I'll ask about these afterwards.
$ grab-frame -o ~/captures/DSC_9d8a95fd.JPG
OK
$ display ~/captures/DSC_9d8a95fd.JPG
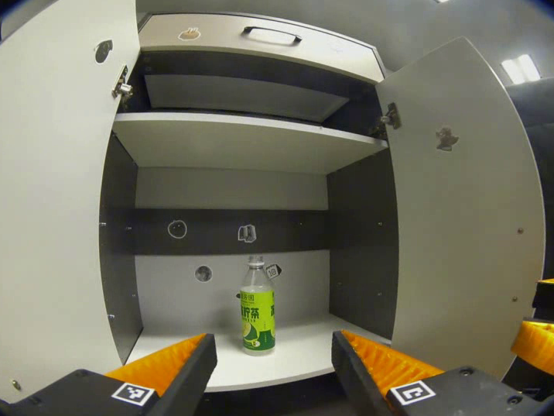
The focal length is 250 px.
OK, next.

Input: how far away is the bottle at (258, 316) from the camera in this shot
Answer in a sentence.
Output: Measured from the camera, the bottle at (258, 316) is 40.4 cm away.
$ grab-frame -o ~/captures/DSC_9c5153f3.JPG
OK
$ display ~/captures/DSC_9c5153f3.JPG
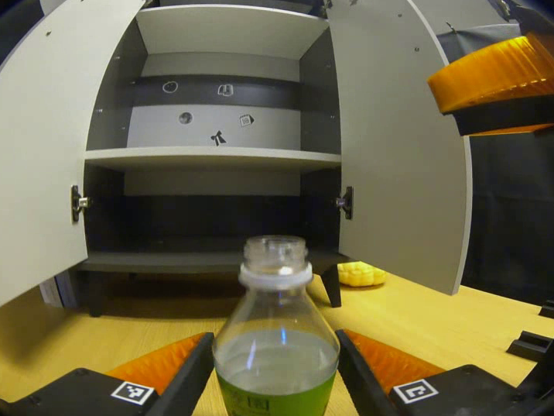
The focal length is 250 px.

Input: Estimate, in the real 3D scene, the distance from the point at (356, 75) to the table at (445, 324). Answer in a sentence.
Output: The point at (356, 75) and the table at (445, 324) are 55.6 cm apart.
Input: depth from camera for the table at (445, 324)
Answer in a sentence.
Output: The z-distance from the camera to the table at (445, 324) is 34.9 cm.
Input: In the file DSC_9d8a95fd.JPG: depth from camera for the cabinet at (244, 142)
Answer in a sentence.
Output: The distance between the camera and the cabinet at (244, 142) comes out to 44.6 cm.
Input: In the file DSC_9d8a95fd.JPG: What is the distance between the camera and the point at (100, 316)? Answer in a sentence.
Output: The estimated depth of the point at (100, 316) from the camera is 22.6 cm.
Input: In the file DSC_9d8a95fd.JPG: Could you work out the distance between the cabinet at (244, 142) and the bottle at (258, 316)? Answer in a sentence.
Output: The Euclidean distance from the cabinet at (244, 142) to the bottle at (258, 316) measures 36.4 cm.
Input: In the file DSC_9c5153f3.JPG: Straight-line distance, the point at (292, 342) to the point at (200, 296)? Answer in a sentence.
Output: Going straight from the point at (292, 342) to the point at (200, 296) covers 48.2 cm.
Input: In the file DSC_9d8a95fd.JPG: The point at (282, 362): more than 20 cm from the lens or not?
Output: yes
